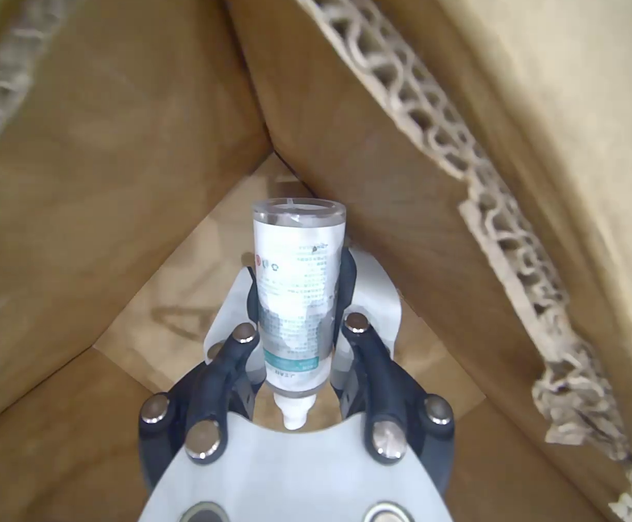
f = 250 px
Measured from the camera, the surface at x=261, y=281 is 4.2 inches away.
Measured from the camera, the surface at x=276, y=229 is 3.8 inches away.
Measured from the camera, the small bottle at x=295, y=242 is 3.8 inches away.
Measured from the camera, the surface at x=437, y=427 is 2.6 inches away.
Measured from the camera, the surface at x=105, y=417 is 5.9 inches away.
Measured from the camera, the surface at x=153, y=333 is 7.8 inches away.
